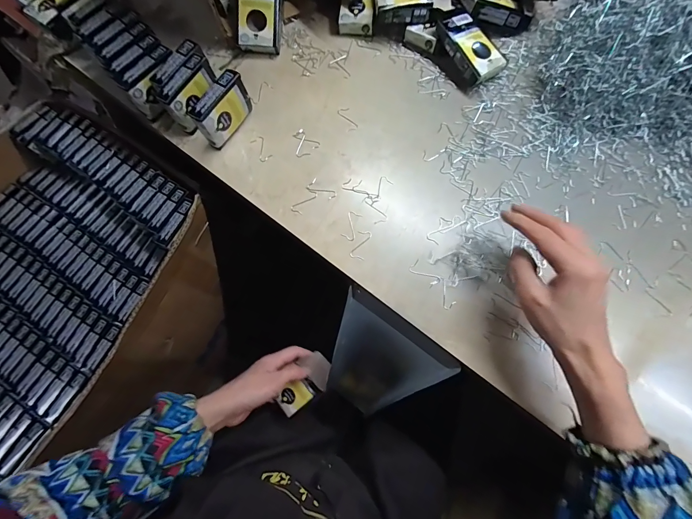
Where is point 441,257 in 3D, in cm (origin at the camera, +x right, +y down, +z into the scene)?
(10.8, -0.2, 37.2)

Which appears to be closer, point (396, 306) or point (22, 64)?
point (396, 306)

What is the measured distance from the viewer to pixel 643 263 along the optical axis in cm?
36.8

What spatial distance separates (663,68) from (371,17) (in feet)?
1.12

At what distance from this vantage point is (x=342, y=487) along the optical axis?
0.43 m

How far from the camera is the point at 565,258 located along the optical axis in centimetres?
26.1

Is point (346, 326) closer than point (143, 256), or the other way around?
point (346, 326)

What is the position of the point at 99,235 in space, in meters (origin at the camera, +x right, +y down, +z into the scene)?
(-0.388, -0.037, 0.516)

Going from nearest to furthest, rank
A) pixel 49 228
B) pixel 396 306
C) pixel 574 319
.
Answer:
pixel 574 319, pixel 396 306, pixel 49 228

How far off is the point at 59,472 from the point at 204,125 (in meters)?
0.38

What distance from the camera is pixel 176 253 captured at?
0.44 m

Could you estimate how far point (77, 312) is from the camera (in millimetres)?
480

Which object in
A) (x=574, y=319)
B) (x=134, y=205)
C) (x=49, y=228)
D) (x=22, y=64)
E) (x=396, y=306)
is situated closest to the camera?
(x=574, y=319)

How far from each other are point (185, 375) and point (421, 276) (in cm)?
50.1

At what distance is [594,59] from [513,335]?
0.33m

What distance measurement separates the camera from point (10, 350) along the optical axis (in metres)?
0.47

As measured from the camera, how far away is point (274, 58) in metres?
0.45

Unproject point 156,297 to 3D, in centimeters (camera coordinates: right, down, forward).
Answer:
(-25.0, 5.0, 43.3)

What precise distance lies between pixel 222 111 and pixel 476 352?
0.39 metres

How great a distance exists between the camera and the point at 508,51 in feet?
1.46

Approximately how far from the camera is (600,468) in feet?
0.79

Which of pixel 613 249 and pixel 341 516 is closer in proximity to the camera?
pixel 613 249

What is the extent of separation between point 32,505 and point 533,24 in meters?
0.76
